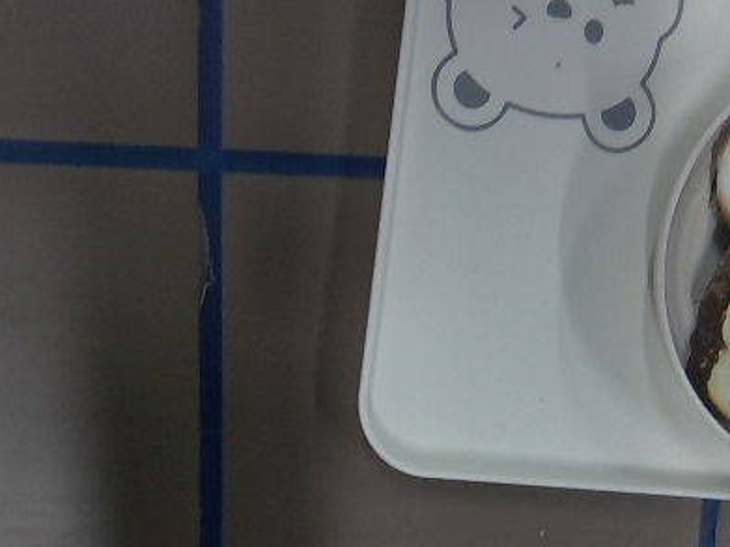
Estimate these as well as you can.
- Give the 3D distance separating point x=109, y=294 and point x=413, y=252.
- Looks like 13.1 cm.
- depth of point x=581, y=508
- Looks like 41.0 cm.
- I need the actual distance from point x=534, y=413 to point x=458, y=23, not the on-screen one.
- Straight line: 17.6 cm.
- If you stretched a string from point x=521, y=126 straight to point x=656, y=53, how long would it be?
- Estimated: 7.2 cm.
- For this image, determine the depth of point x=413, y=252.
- Around 38.1 cm.
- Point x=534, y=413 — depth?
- It's roughly 39.9 cm from the lens.
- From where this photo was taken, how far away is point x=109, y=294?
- Somewhere near 35.4 cm.
